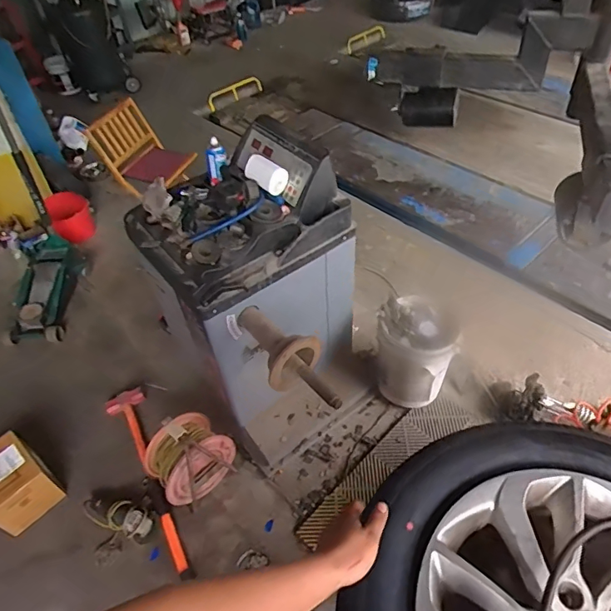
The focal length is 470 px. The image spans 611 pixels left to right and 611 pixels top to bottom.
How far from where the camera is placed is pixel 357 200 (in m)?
2.541

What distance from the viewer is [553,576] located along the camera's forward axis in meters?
0.636

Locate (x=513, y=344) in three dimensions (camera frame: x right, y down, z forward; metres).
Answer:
(0.909, 0.169, 2.055)

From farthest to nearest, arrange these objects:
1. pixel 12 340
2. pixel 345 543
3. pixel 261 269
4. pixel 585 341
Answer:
1. pixel 12 340
2. pixel 585 341
3. pixel 261 269
4. pixel 345 543

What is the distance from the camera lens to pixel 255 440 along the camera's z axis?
1.744m

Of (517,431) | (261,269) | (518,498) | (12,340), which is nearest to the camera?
(518,498)

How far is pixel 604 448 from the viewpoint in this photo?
0.782 metres

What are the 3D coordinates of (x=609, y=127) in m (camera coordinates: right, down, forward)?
(0.470, -0.275, 0.726)

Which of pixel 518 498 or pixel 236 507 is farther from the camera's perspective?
pixel 236 507

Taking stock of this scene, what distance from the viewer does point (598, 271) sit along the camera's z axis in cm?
222.9

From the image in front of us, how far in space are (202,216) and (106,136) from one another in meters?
1.165

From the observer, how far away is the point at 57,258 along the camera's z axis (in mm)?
2174

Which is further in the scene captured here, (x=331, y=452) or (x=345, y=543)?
(x=331, y=452)

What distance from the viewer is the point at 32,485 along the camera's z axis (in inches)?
61.25

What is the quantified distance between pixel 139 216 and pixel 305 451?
1.004 meters

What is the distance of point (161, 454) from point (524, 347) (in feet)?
5.033

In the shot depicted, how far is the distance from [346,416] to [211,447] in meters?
0.544

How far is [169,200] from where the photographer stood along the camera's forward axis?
4.448 feet

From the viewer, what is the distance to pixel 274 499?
1615 mm

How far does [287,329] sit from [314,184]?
1.540ft

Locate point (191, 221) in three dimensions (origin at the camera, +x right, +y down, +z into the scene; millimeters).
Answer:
(-333, -248, 1376)

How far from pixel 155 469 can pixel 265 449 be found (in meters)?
0.386

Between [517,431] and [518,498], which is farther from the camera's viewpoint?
[517,431]
